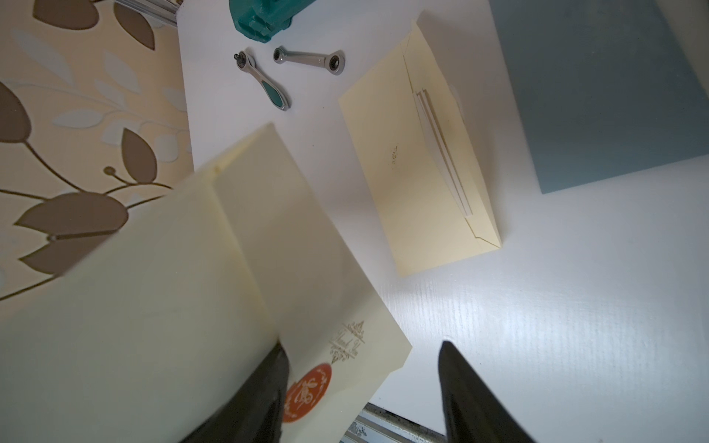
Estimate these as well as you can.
Going straight from the orange wax seal at (307,391) to the spot at (428,234) covers 19 cm.
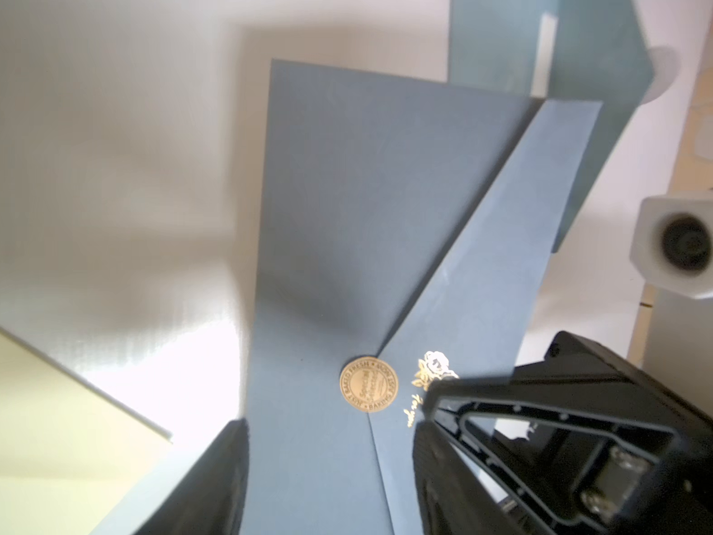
Going straight from the spot at (466,449) to the small round gold seal at (370,385) covers 5 cm.
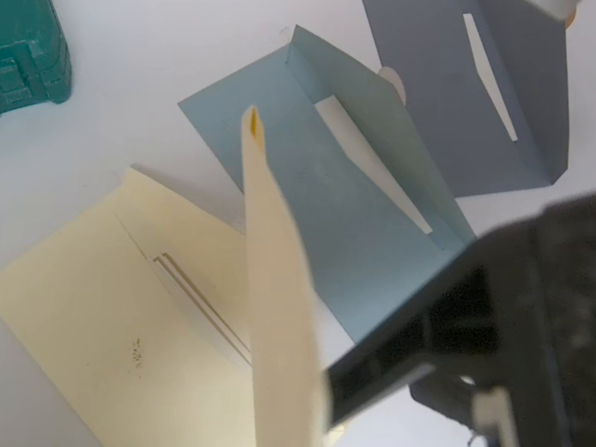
Going straight from the blue-grey envelope at (323,177) to the dark grey envelope at (490,90) covers 17 cm.
